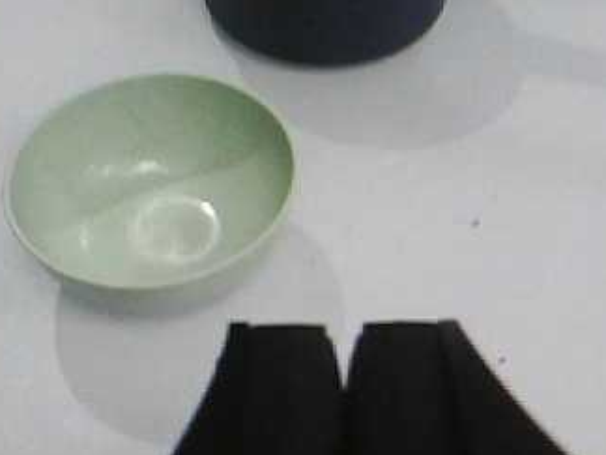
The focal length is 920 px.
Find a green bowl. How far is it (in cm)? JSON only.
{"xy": [148, 191], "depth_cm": 49.5}
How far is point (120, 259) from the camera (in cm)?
46.5
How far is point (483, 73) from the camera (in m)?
0.569
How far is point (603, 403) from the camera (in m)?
0.419
